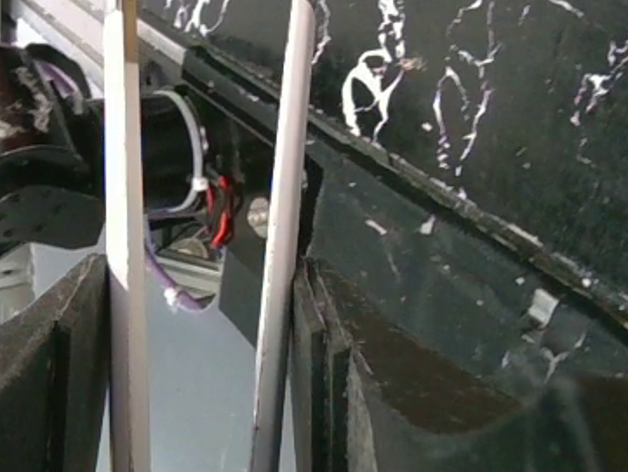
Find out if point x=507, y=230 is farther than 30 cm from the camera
nope
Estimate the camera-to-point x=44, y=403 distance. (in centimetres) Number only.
9.0
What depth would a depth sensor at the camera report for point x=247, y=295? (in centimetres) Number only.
39.2
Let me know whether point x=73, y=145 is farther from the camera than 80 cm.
nope
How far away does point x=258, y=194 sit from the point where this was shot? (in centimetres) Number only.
36.5
